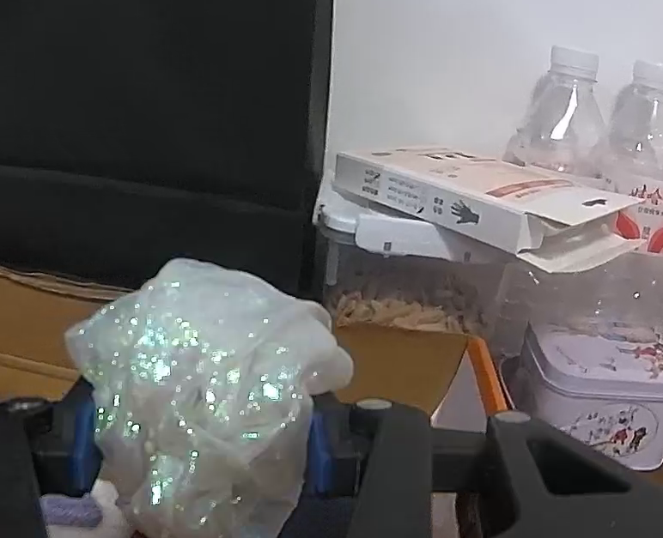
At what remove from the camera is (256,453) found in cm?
10.5

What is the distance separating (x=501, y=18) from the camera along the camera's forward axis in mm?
398

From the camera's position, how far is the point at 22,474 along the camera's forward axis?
0.234 ft

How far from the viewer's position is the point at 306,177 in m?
0.32

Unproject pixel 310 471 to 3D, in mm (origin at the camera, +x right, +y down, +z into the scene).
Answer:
(-3, 34, 104)

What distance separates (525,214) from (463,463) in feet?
0.69

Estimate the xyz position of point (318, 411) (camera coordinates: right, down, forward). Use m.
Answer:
(-0.002, 0.025, 0.109)

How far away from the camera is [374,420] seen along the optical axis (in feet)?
0.34

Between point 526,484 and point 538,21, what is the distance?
39.1cm

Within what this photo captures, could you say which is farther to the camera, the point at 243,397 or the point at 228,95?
the point at 228,95

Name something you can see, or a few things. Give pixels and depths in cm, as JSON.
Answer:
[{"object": "open brown cardboard box", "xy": [404, 349], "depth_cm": 34.2}, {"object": "printed tin", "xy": [602, 395], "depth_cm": 33.2}]

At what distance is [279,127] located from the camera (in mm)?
315

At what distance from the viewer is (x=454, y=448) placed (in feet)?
0.32

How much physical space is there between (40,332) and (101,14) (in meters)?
0.19

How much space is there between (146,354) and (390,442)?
0.05 m

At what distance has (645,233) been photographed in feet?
1.26

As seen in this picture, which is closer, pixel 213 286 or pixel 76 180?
pixel 213 286

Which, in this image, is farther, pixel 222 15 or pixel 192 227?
pixel 192 227
